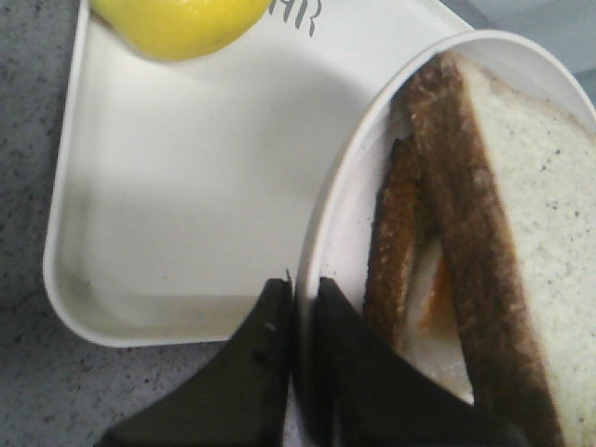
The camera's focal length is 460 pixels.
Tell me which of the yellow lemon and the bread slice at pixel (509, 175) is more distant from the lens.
yellow lemon
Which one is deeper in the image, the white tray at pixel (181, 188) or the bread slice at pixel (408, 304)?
white tray
